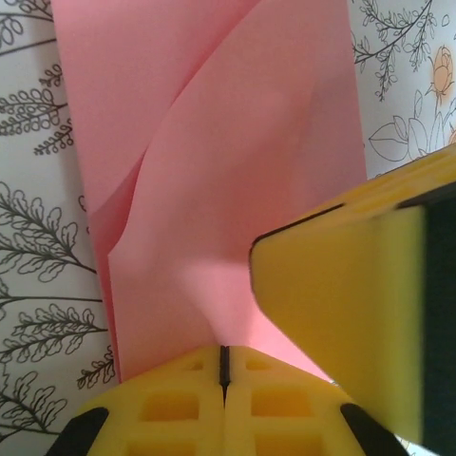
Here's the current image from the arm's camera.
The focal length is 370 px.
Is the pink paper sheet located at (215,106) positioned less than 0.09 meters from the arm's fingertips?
yes
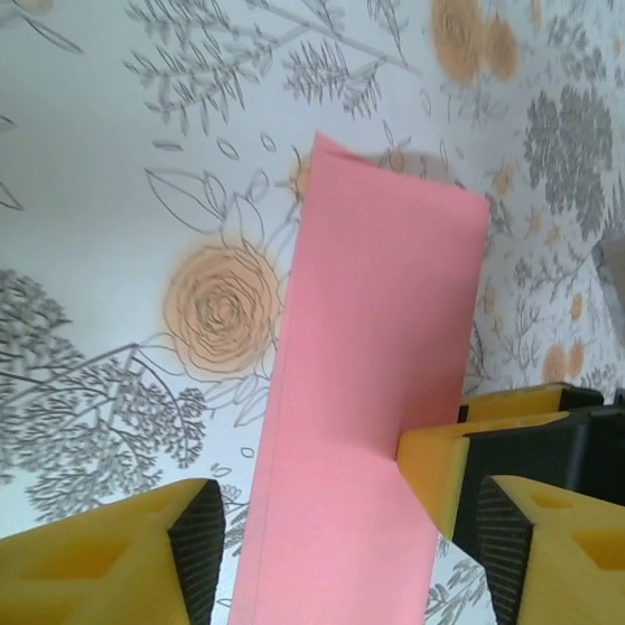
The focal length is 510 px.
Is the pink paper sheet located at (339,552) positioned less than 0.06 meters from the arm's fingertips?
no
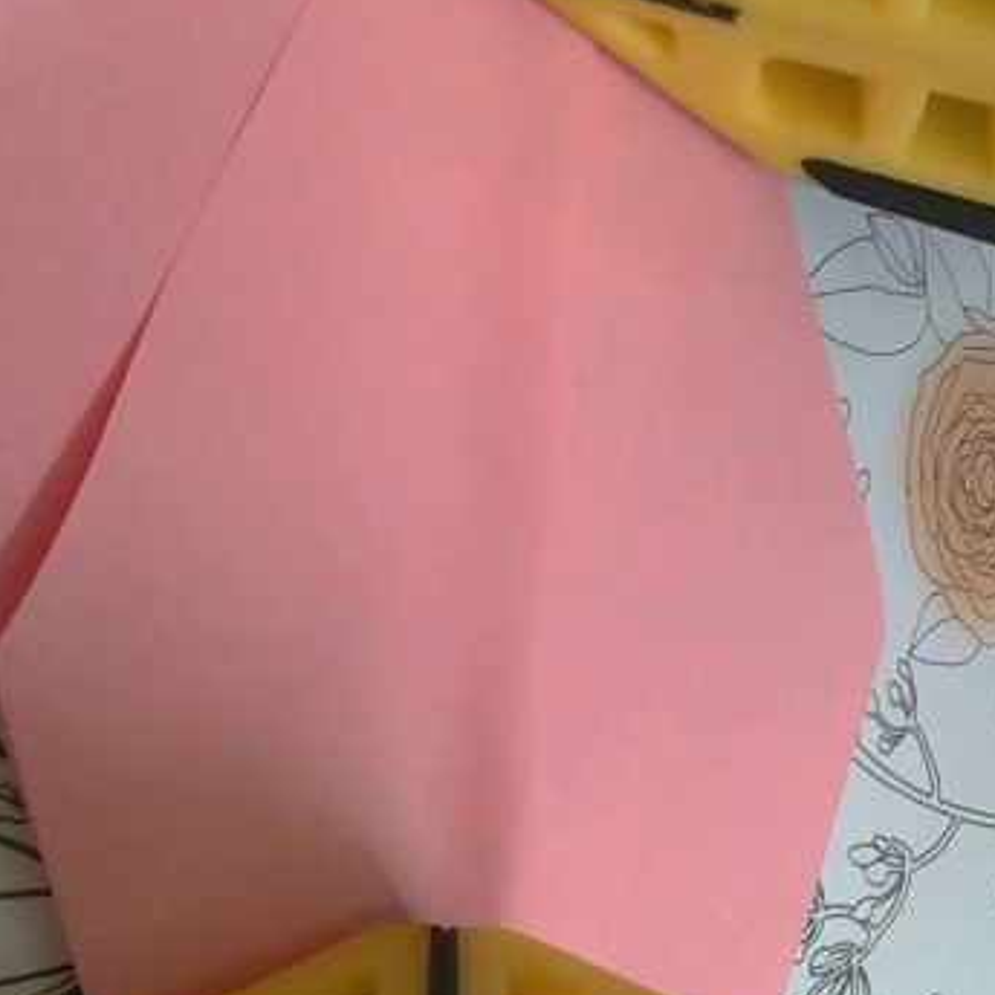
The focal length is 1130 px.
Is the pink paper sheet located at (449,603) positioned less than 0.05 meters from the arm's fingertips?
yes
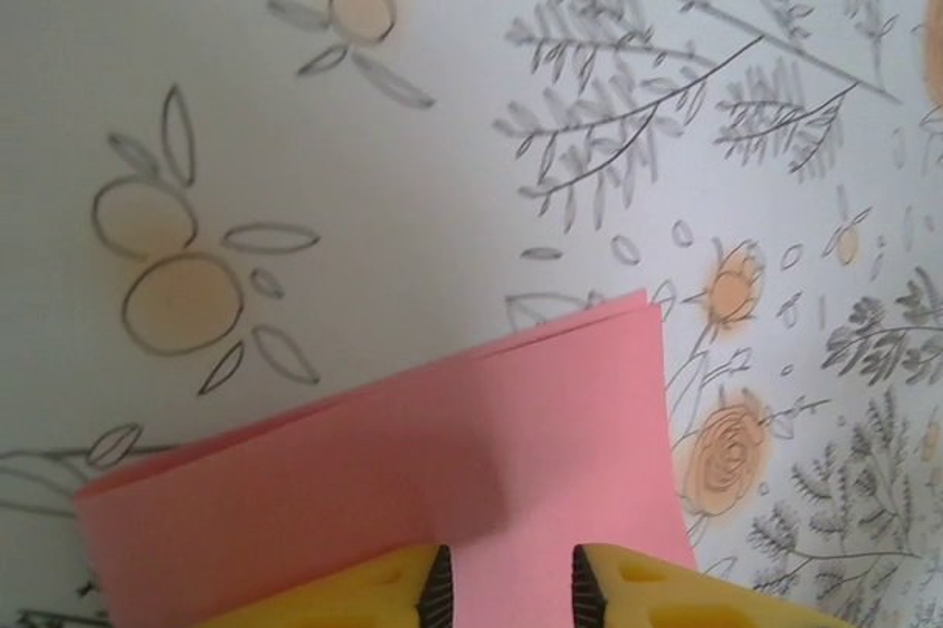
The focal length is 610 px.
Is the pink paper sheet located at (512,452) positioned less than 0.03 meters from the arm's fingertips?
yes
